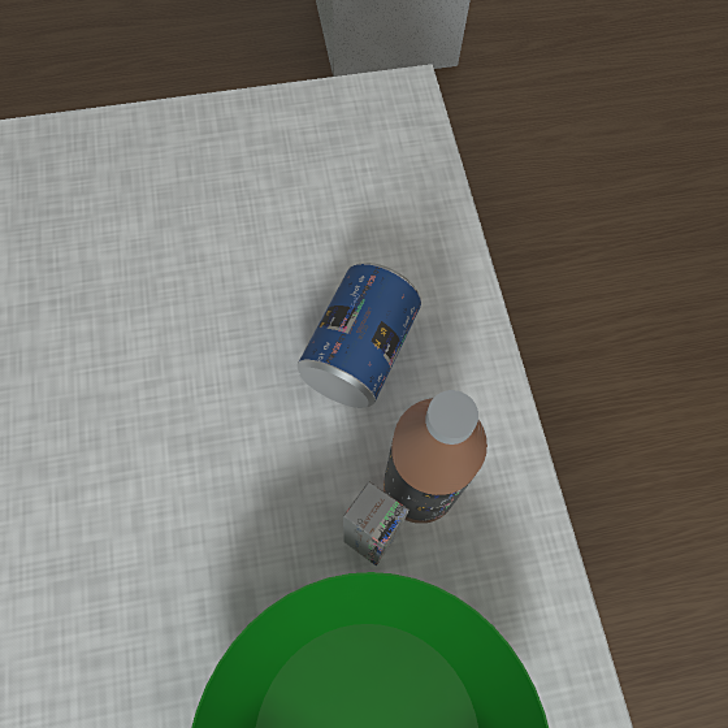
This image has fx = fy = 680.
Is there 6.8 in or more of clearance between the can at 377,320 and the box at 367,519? no
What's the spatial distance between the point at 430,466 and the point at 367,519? 2.3 in
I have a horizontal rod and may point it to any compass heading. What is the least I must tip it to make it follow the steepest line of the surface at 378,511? 0°
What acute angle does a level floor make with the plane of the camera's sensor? 22°
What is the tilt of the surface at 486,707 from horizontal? 68°
